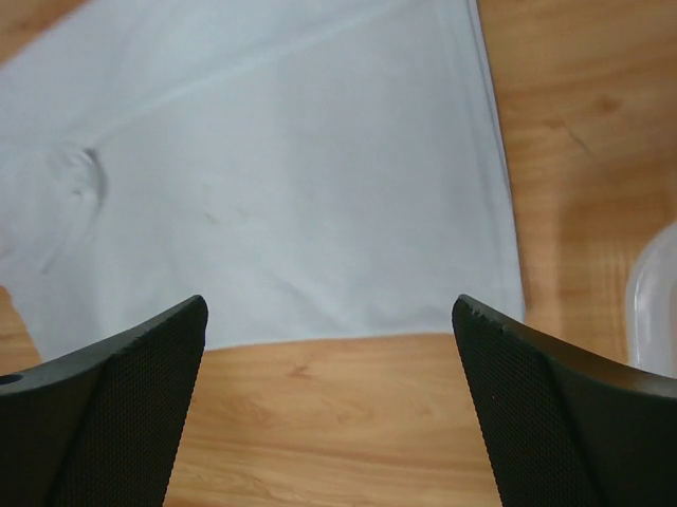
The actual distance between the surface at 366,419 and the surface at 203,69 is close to 13 inches.
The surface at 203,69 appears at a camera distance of 13 inches.
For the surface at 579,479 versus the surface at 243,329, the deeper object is the surface at 243,329.
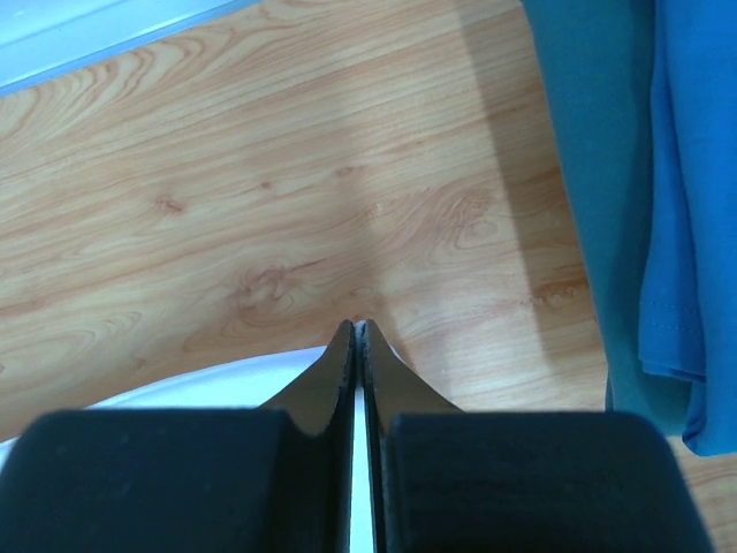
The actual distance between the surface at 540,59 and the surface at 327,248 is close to 5 inches.
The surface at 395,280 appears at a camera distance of 10 inches.
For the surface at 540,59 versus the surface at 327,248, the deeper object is the surface at 327,248.
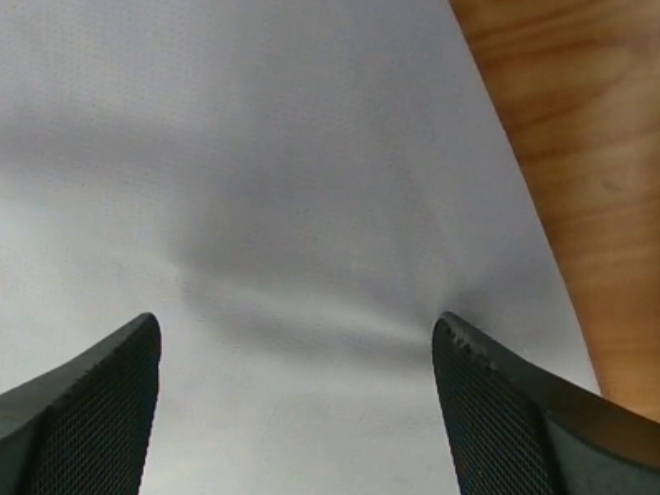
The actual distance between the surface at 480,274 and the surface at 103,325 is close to 4 inches.
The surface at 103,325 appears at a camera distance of 7 inches.
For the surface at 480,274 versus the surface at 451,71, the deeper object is the surface at 480,274.
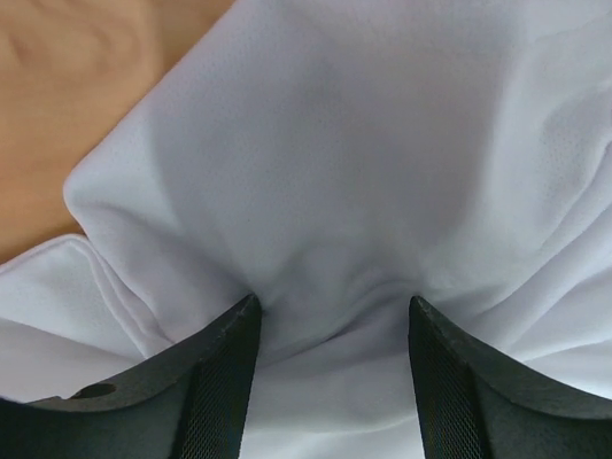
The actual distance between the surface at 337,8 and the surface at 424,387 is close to 4 inches.
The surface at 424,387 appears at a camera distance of 5 inches.
